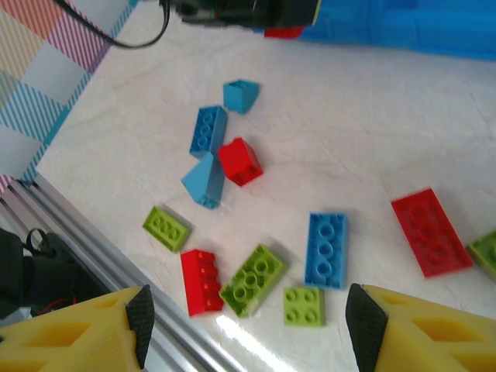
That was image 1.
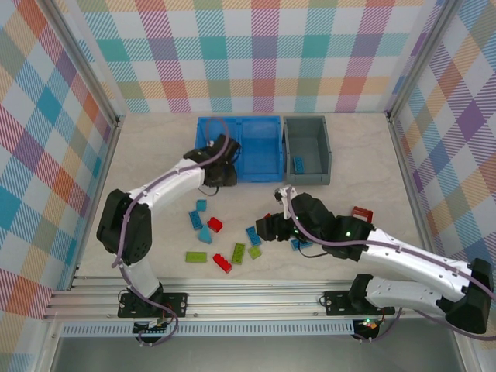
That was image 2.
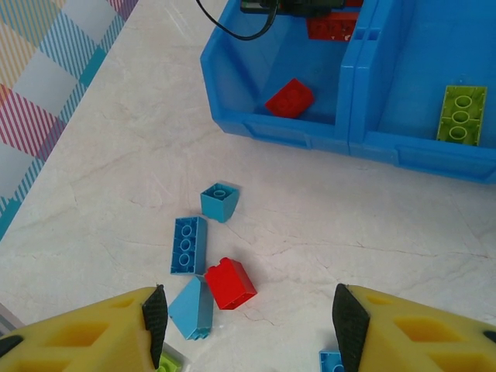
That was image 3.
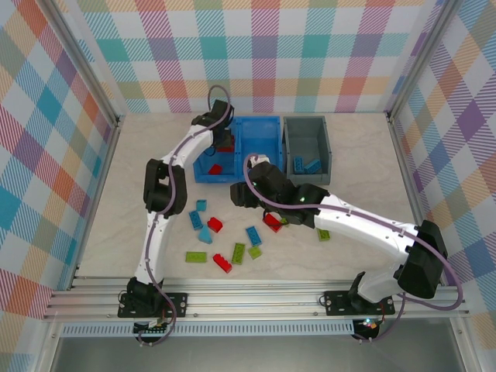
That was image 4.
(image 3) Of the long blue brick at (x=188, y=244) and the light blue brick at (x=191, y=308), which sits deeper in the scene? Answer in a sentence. Of the pair the long blue brick at (x=188, y=244) and the light blue brick at (x=191, y=308), the one farther out is the long blue brick.
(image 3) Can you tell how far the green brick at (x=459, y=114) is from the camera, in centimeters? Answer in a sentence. Seen from the camera, the green brick at (x=459, y=114) lies at a depth of 27.5 cm.
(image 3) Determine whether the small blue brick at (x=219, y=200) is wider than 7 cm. no
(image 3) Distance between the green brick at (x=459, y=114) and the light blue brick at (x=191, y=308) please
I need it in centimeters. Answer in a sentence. Going straight from the green brick at (x=459, y=114) to the light blue brick at (x=191, y=308) covers 31.1 cm.
